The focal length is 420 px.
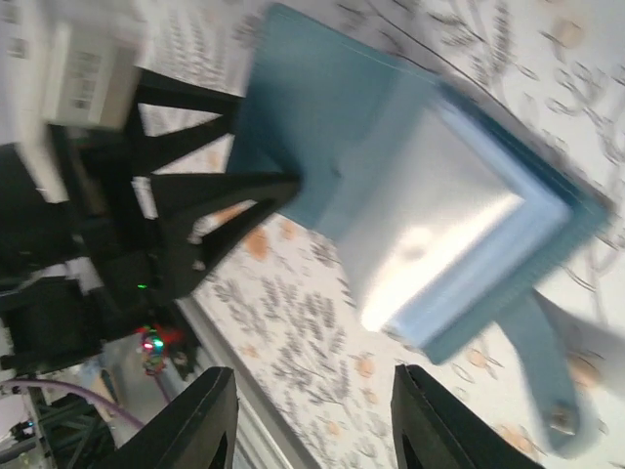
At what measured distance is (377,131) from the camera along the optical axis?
193 mm

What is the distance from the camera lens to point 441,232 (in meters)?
0.16

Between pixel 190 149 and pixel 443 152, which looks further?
pixel 190 149

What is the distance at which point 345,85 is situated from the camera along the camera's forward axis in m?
0.18

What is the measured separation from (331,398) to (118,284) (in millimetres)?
164

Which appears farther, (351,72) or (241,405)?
(241,405)

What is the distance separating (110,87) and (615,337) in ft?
0.64

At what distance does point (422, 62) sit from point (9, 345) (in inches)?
15.70

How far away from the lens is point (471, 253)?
16.0 cm

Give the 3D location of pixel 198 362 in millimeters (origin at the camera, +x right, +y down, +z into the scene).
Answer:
(-118, 132, 431)

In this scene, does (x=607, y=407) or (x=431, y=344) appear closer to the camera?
(x=607, y=407)

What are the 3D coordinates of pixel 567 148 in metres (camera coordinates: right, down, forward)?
(0.089, -0.030, 0.146)

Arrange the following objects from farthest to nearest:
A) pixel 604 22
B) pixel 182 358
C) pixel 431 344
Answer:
pixel 182 358, pixel 431 344, pixel 604 22

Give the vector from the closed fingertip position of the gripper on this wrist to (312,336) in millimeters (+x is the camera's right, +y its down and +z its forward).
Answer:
(-1, 33, 184)

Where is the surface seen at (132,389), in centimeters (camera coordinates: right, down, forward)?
(-28.0, 24.1, 64.6)

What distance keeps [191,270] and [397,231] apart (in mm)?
97

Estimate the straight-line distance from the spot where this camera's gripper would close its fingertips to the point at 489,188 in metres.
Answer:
0.09

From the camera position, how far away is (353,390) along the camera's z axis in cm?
26.0

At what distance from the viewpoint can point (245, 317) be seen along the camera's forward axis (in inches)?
13.51

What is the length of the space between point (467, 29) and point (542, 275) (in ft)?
0.33

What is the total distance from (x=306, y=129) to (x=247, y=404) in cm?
26.9

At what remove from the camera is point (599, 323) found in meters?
0.15

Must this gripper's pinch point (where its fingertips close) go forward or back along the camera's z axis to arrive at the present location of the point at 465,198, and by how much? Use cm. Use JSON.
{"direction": "forward", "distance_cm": 5.8}

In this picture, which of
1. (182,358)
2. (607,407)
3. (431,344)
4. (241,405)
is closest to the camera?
(607,407)

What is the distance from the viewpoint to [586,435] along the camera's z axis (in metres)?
0.16

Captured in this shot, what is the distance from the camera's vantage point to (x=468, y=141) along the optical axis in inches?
6.02

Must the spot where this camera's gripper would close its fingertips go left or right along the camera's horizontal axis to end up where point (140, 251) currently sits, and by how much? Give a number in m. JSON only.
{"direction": "left", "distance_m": 0.073}
